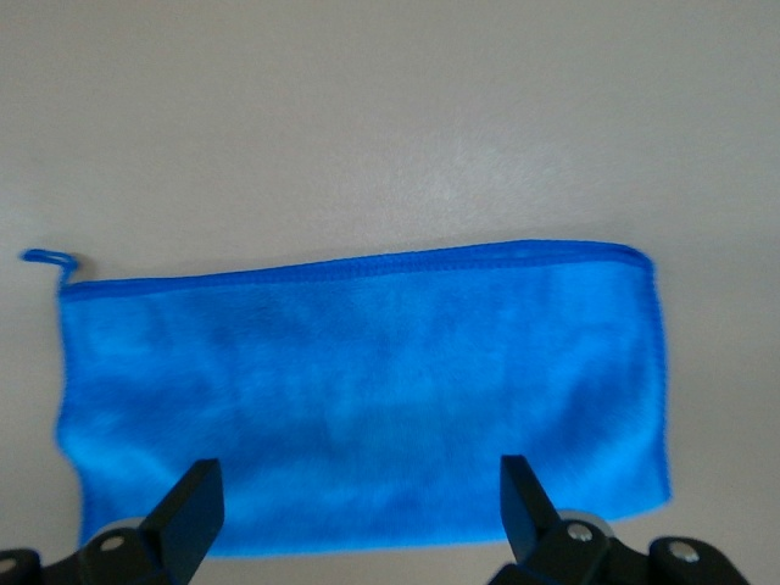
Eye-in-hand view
gripper advance needed to reach the towel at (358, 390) (mm) = 69
alignment offset from the gripper's centerline to the towel (mm; count right and up as positive) = -5, 4
